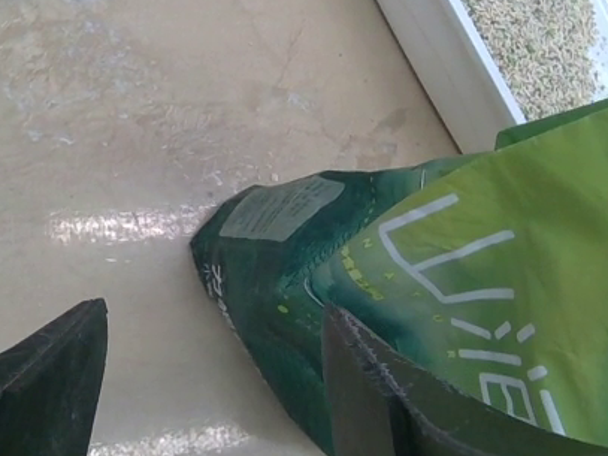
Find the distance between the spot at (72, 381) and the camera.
Approx. 4.4 inches
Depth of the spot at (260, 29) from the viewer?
Approx. 15.6 inches
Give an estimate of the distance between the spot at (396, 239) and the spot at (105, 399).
Approx. 8.1 inches
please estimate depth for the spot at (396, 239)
Approx. 7.9 inches
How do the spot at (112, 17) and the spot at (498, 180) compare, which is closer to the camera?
The spot at (498, 180)
